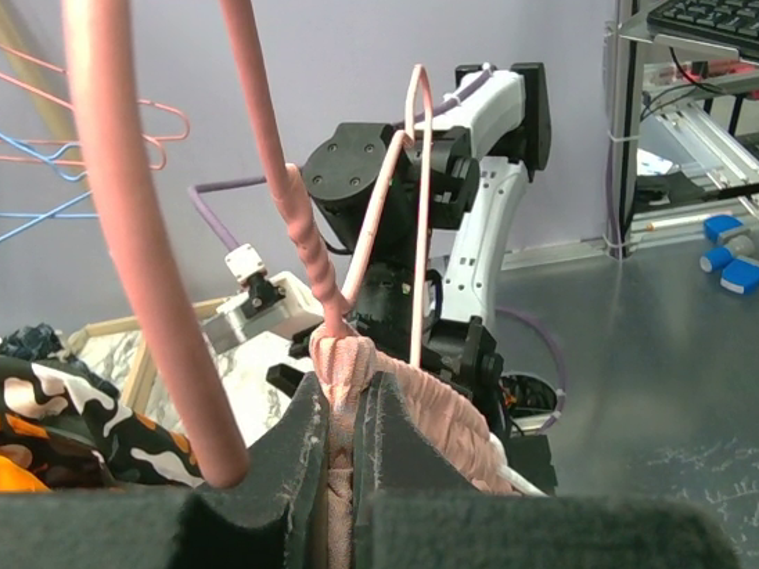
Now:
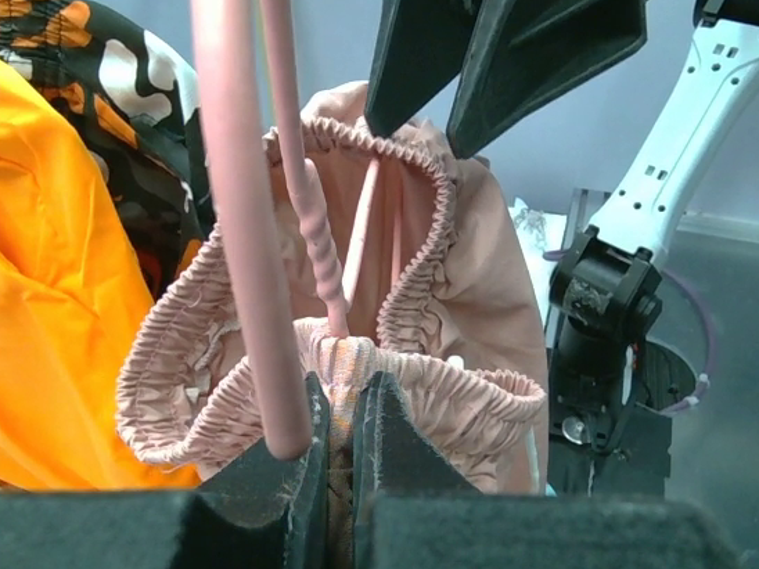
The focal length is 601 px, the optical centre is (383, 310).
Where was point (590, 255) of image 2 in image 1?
[437, 334]
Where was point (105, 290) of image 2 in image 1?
hidden
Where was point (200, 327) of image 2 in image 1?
hidden
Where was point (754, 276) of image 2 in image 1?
[575, 289]
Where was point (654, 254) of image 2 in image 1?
[483, 318]
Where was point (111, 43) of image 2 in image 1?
[8, 380]
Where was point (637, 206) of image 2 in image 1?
[461, 288]
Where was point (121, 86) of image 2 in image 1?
[24, 403]
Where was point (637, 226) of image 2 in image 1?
[465, 301]
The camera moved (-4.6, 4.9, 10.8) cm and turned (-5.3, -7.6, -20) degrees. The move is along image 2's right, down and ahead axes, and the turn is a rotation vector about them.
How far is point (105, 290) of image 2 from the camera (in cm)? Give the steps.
Same point in image 1: hidden, so can't triangulate
Estimated depth ≈ 23.8 cm
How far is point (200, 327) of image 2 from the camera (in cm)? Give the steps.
Same point in image 1: hidden, so can't triangulate
Estimated depth ≈ 21.5 cm
